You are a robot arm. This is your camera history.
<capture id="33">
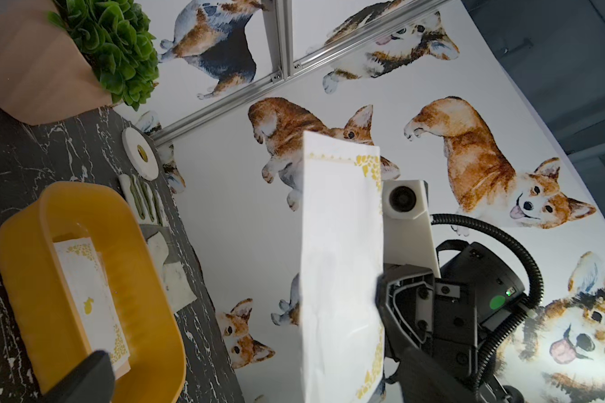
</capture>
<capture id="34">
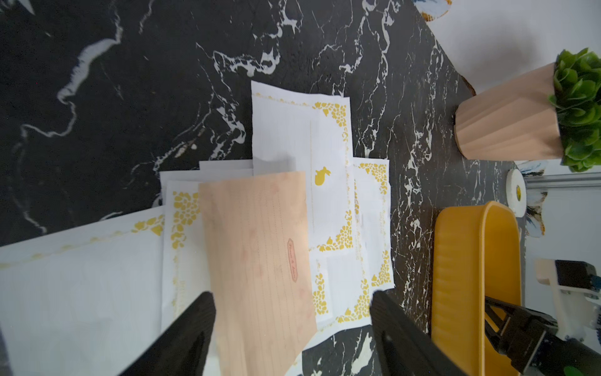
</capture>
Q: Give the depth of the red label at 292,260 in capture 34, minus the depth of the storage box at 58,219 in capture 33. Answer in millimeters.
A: -161 mm
